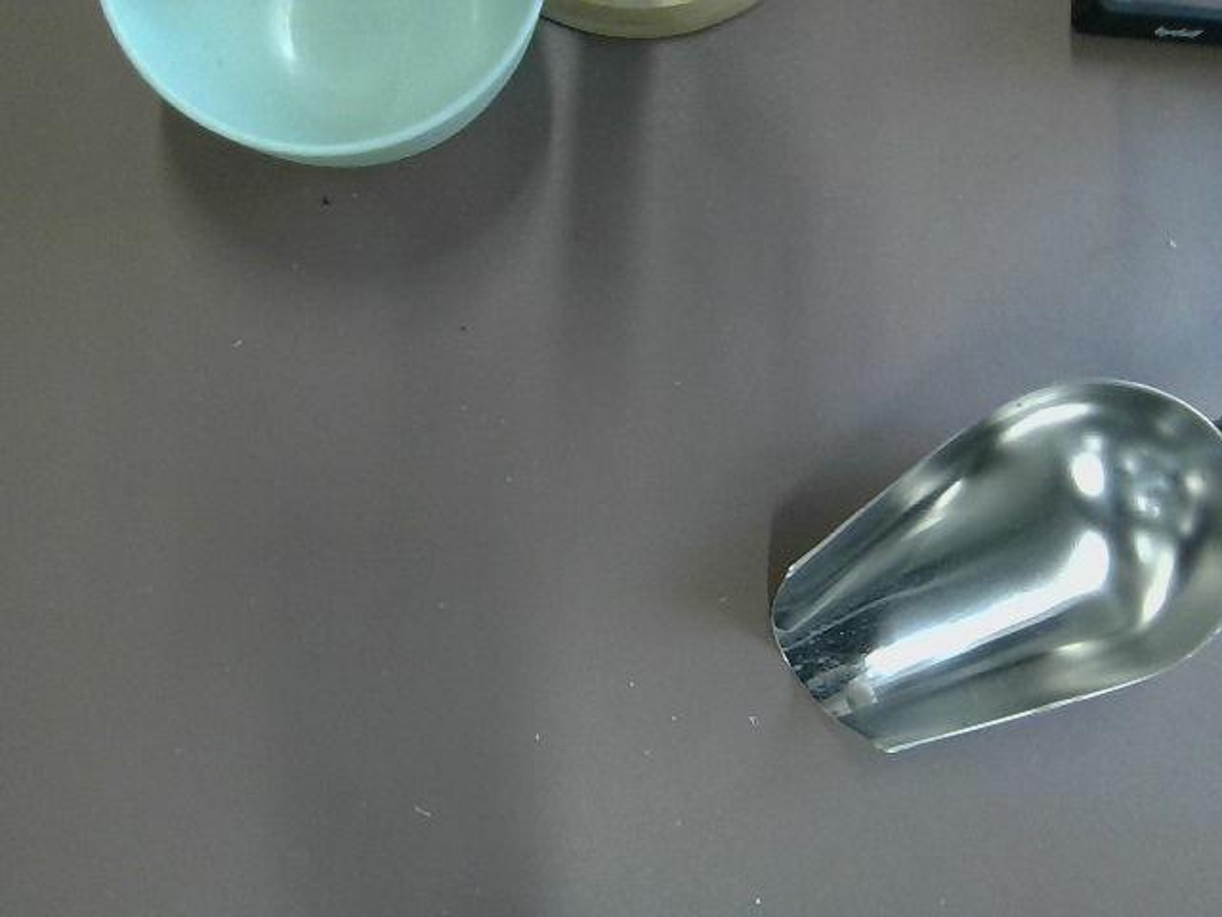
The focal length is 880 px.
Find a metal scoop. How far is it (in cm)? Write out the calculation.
Position in the image: (1033, 572)
Opposite edges: (966, 431), (1051, 707)
Size in pixels = √((1051 − 966)² + (707 − 431)²) = 289 px
Real size ≈ 9.6 cm
Depth = focal length × real size ÷ size in pixels = 880 × 9.6 ÷ 289 = 29.2 cm
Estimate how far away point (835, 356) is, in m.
0.31
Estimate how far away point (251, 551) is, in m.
0.31
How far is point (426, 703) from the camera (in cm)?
30.8
